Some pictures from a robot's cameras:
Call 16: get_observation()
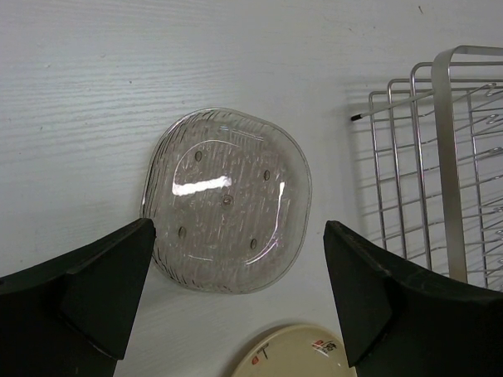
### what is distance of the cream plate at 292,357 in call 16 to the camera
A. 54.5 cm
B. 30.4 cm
B

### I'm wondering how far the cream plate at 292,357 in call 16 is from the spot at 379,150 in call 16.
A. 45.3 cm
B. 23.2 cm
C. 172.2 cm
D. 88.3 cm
B

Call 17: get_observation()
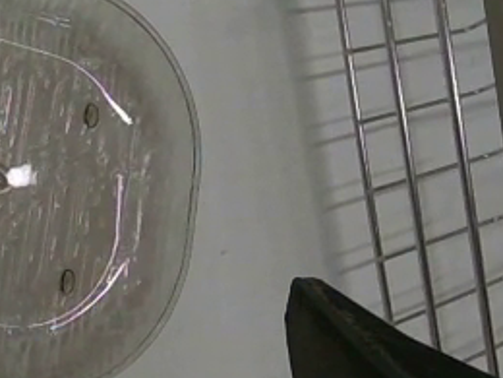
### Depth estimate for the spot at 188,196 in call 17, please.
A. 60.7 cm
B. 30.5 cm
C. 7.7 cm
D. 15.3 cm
B

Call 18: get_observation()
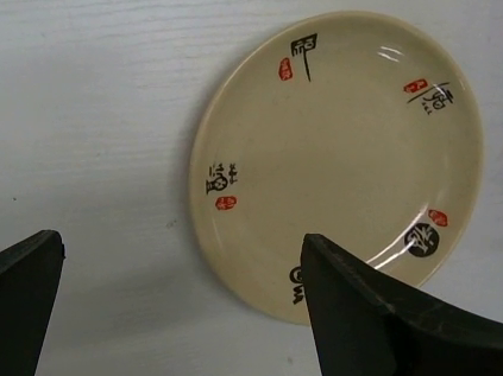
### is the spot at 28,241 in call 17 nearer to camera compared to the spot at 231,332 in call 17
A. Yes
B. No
A

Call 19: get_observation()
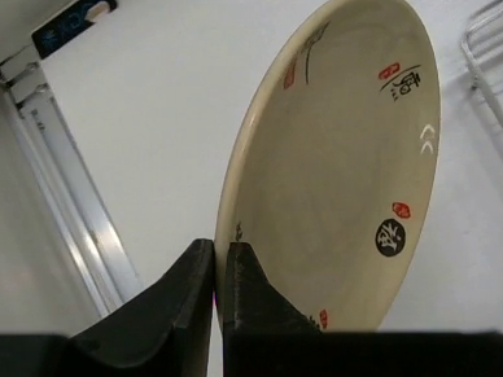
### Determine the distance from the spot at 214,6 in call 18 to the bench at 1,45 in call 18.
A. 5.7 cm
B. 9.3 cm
B

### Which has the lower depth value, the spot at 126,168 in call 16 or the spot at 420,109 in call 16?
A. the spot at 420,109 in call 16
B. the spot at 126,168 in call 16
B

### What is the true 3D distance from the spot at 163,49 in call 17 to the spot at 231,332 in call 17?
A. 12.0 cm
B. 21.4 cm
A

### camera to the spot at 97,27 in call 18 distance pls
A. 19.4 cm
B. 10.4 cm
A

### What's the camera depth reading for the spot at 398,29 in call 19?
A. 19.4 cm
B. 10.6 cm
A

